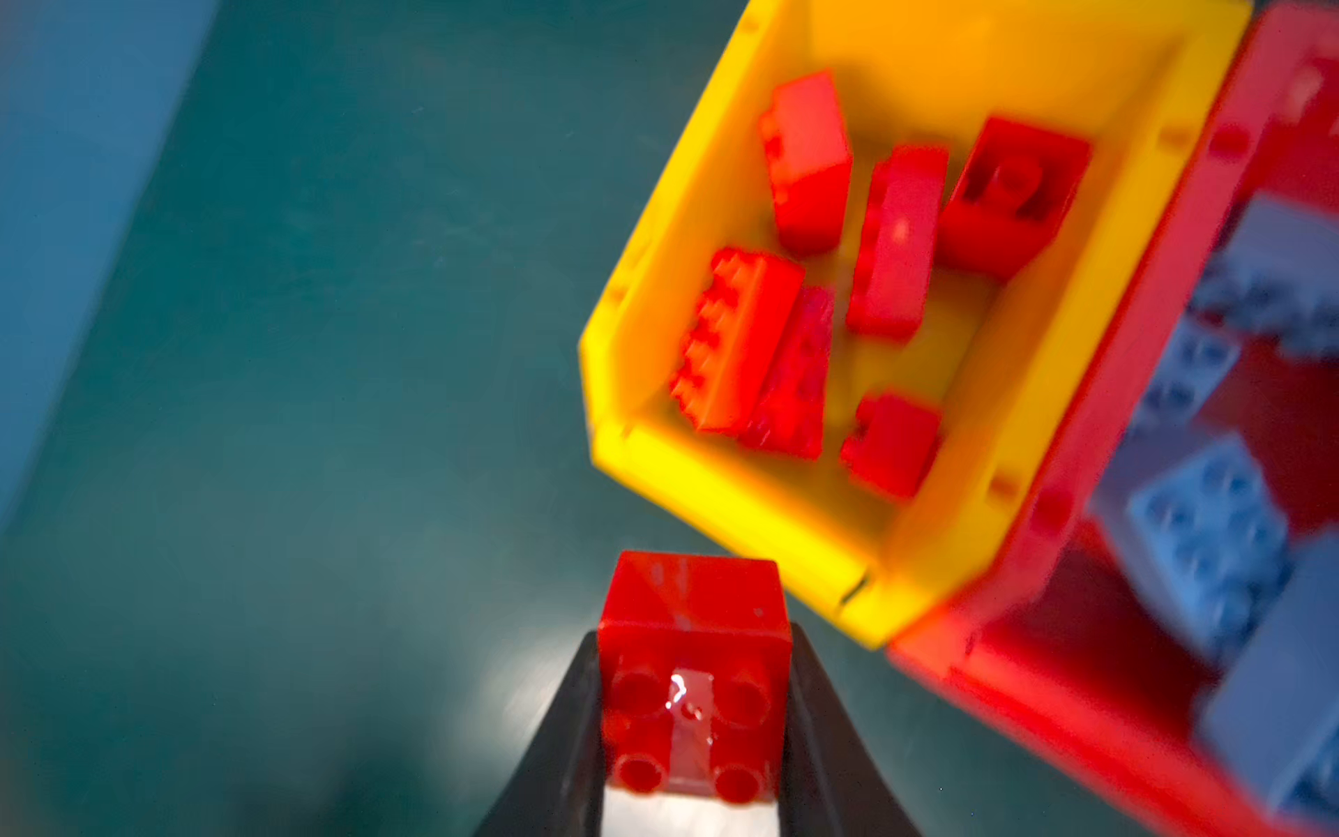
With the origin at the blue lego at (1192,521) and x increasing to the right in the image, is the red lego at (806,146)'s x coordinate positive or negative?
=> Negative
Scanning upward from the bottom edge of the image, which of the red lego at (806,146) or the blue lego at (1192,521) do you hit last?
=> The red lego
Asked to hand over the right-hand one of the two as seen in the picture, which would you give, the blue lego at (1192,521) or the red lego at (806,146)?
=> The blue lego
